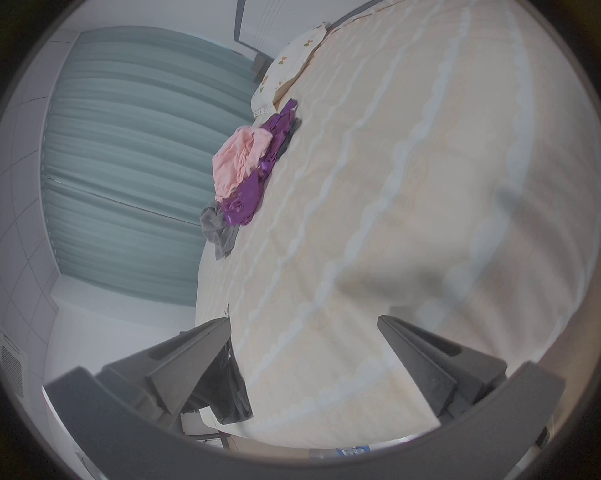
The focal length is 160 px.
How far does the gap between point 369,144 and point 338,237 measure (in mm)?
96

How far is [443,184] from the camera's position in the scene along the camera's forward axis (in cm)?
8.0

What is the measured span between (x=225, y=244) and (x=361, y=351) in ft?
1.445

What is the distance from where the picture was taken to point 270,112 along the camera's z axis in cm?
56.4

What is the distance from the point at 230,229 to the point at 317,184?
1.176ft

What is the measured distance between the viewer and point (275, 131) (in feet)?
1.038

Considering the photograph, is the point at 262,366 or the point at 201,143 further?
the point at 201,143

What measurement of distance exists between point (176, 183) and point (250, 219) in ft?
4.957

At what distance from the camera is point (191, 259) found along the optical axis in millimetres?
1849

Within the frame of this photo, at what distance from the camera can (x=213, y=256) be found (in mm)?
755

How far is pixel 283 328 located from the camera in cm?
17.8

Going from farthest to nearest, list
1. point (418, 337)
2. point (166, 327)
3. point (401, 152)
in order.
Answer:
point (166, 327) → point (401, 152) → point (418, 337)

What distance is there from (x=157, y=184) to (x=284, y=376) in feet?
6.099

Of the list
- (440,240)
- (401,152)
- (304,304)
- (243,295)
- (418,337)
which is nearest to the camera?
(418,337)

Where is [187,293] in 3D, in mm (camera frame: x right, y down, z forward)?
(-1757, 839, 2169)

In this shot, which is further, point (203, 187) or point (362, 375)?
point (203, 187)

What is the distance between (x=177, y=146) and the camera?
43.50 inches

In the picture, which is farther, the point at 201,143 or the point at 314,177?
the point at 201,143

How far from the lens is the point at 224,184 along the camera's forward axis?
0.393 metres

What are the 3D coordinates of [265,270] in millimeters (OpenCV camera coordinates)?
(-53, 47, 247)

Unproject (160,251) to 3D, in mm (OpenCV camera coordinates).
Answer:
(-1715, 138, 1612)

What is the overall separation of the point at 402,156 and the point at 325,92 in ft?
0.819

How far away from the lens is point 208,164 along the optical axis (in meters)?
1.319
